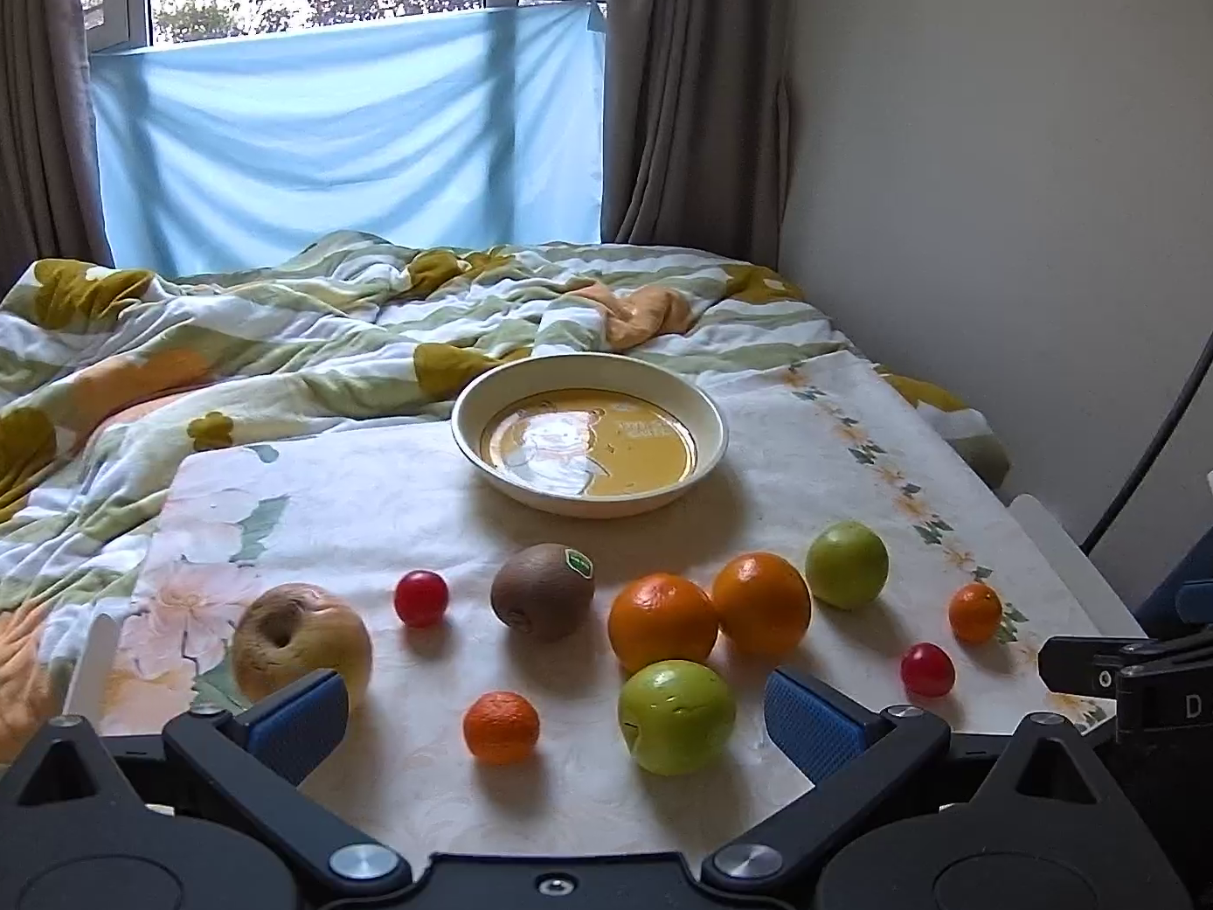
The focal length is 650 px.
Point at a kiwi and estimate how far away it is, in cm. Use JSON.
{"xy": [542, 591], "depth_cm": 32.9}
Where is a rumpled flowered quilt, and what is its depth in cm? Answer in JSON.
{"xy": [121, 387], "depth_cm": 80.3}
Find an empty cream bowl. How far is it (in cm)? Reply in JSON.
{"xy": [590, 434], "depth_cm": 48.9}
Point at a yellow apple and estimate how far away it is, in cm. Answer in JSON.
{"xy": [301, 639], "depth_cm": 27.2}
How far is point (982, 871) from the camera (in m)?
0.051
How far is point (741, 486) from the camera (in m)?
0.455
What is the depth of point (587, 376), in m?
0.531
